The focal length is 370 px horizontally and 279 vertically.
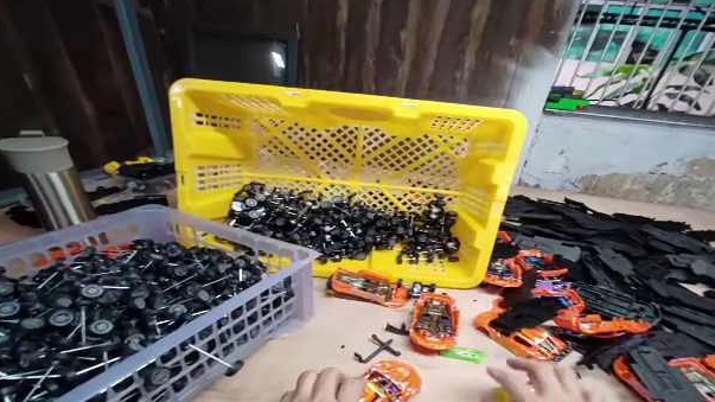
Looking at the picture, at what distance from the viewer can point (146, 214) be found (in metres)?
0.68

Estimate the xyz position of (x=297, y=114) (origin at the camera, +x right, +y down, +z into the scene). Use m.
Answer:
(-0.117, -0.233, 0.818)

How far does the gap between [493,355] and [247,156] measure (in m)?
0.73

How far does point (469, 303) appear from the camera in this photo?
2.021 ft

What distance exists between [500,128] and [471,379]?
51.2cm

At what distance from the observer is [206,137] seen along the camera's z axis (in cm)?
72.0

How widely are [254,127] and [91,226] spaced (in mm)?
412

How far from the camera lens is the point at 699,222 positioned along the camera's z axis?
4.407 ft

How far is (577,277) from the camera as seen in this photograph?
0.68m

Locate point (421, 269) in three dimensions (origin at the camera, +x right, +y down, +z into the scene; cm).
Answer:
(13.0, 18.1, 70.3)

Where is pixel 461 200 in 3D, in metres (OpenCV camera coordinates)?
(0.237, 0.000, 0.811)

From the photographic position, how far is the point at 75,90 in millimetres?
4245

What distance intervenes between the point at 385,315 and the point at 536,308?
0.824 ft

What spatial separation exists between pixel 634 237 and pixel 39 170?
141.1cm

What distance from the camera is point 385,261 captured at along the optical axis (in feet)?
2.38

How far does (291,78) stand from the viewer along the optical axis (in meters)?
4.49

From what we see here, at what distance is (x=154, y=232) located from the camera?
2.294 ft

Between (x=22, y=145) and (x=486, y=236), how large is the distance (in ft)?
2.80
